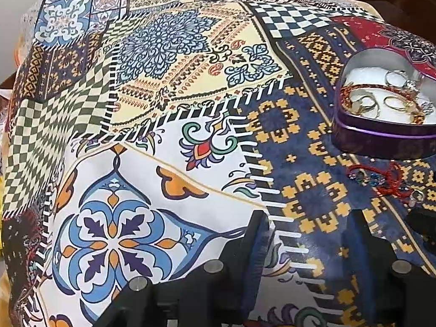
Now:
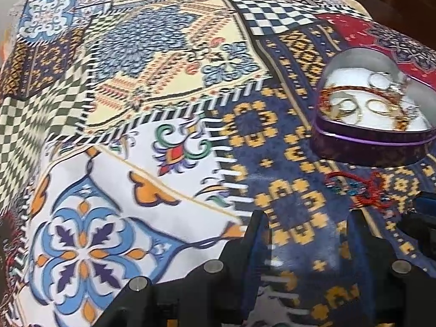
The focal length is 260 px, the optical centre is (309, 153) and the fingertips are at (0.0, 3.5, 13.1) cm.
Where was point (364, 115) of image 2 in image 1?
[383, 111]
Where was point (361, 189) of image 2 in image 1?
[381, 180]
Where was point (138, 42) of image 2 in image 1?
[160, 45]
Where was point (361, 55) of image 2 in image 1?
[377, 55]
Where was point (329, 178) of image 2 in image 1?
[350, 171]
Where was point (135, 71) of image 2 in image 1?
[158, 73]
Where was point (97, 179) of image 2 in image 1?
[125, 174]
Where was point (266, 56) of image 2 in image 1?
[286, 57]
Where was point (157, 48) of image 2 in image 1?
[180, 50]
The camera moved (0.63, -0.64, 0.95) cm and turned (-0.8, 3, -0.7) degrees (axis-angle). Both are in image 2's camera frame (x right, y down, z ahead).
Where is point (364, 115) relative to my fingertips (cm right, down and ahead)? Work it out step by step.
Match in image 1: (383, 111)
Lens distortion: small
Corrected for the turn = (383, 111) rotated by (0.8, -3, 0.7) degrees = (369, 109)
Parallax in y = 109 - 115 = -6 px, too small to triangulate
Depth ~ 17.3 cm
Right of the camera ~ 3.8 cm
Down from the camera ~ -2.6 cm
From the fingertips = (right, down, depth) - fingertips = (3.8, -2.6, 17.3) - (0.0, 3.5, 13.1) = (3.8, -6.1, 4.2) cm
If I closed now, would that point be between the fingertips? no
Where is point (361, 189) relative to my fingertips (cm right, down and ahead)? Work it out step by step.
Match in image 1: (381, 180)
Lens distortion: small
Corrected for the turn = (381, 180) rotated by (0.8, -3, 0.7) degrees = (366, 177)
Parallax in y = 177 - 189 = -12 px
Pixels from centre = 177 - 153 = 24 px
Depth = (focal length * move down - pixels from centre * move ahead) / parallax = (260 * (-0.64) - 24 * 0.95) / (-12) = (-166.4 - 22.8) / (-12) = -189.2 / (-12) = 15.8 cm
Right of the camera = (x - centre x) * depth / focal length = (361 - 309) * 15.8 / 260 = 3.2 cm
Down from the camera = (y - centre y) * depth / focal length = (189 - 153) * 15.8 / 260 = 2.2 cm
From the fingertips = (right, down, depth) - fingertips = (3.2, 2.2, 15.8) - (0.0, 3.5, 13.1) = (3.2, -1.3, 2.7) cm
If I closed now, would that point be between the fingertips? no
